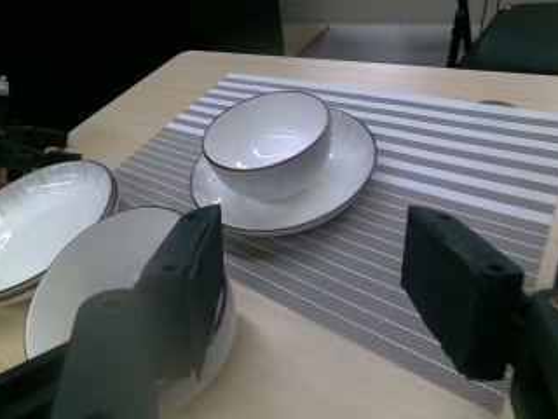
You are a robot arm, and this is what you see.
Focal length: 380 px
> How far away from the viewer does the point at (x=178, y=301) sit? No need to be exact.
7 centimetres
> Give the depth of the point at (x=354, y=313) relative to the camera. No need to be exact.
27 centimetres
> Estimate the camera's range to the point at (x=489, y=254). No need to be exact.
7 centimetres
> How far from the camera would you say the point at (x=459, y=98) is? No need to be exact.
42 centimetres
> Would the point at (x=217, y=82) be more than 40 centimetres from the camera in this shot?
yep
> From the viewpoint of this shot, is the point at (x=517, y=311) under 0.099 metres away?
yep
